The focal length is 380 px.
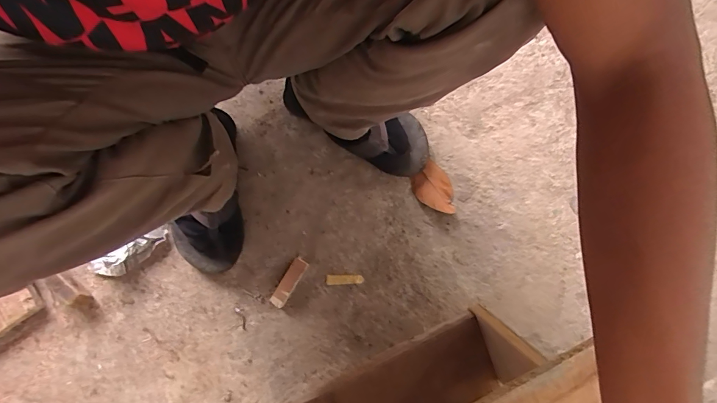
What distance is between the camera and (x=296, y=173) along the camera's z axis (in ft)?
2.118

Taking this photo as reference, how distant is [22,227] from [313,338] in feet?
1.386

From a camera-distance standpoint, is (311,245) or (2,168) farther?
(311,245)

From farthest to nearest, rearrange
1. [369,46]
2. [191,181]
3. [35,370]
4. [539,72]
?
[539,72] → [35,370] → [191,181] → [369,46]

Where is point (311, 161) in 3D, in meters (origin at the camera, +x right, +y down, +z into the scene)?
(-0.081, -0.069, 0.648)

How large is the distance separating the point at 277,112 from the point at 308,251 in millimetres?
255

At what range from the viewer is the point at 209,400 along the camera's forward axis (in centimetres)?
55.8

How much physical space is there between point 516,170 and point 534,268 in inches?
6.57

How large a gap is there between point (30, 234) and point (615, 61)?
14.21 inches

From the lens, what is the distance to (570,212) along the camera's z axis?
613mm

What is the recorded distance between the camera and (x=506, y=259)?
0.610 metres

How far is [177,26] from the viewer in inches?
10.54

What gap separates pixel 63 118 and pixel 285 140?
402 millimetres

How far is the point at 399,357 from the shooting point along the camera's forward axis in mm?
463

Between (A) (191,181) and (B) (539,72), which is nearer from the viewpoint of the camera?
(A) (191,181)

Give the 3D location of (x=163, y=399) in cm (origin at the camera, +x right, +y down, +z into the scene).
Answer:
(-29.1, 29.5, 56.3)

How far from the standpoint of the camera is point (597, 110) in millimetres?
229

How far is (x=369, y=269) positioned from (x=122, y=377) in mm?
404

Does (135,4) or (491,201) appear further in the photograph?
(491,201)

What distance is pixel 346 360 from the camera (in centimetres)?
57.4

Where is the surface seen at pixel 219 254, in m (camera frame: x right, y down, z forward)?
(-0.212, 0.081, 0.578)

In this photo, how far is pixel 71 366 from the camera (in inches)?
22.38

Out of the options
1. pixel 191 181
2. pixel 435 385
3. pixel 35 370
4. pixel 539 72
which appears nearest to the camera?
pixel 191 181
